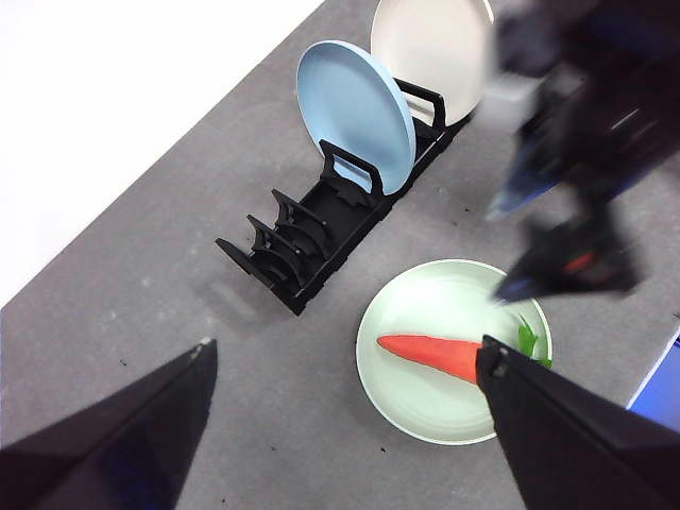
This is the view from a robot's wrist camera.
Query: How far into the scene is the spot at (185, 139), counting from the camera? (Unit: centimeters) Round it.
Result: 88
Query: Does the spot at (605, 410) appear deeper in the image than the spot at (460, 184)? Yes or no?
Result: no
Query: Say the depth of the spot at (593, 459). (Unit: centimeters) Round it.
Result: 8
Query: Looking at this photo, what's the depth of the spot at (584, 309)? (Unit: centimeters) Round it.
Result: 51
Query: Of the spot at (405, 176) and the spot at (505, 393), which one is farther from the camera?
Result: spot at (405, 176)
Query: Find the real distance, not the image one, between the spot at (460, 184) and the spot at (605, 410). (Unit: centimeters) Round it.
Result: 57
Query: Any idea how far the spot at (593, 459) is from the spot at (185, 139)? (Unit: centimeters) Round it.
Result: 90
